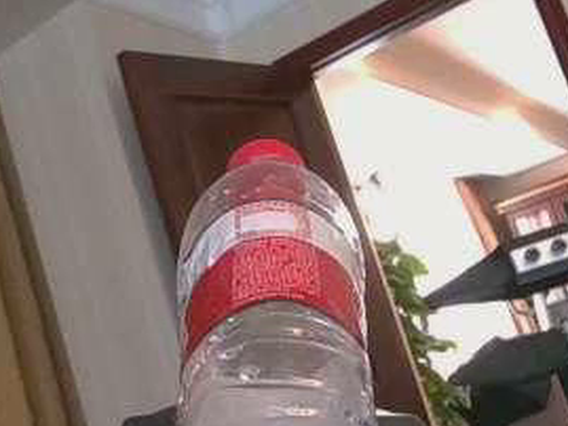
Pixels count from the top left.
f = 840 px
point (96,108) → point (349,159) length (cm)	94
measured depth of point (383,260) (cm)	287
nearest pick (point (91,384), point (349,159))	point (91,384)
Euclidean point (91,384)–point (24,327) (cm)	58
